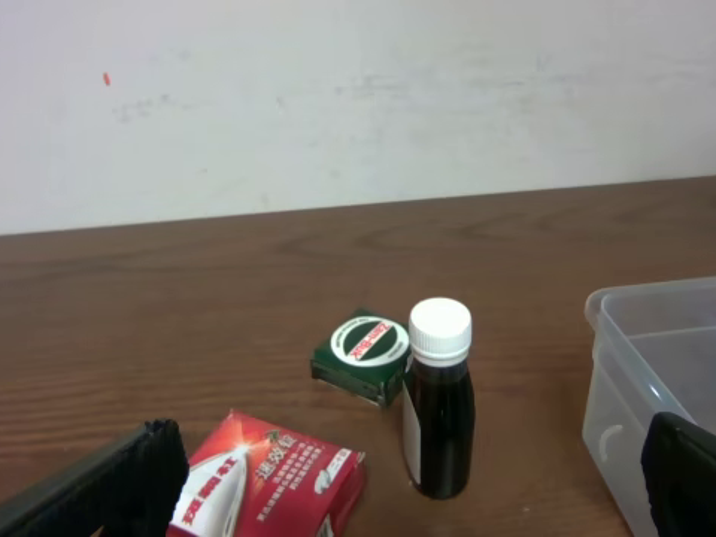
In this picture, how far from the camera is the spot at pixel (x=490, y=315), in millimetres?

406 millimetres

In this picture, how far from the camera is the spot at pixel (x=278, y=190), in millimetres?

598 millimetres

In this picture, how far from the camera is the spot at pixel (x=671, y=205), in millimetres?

564 millimetres

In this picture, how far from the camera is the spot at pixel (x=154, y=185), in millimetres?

589 millimetres

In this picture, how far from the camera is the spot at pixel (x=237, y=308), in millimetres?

447 millimetres

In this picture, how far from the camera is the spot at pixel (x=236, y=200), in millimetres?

603 millimetres

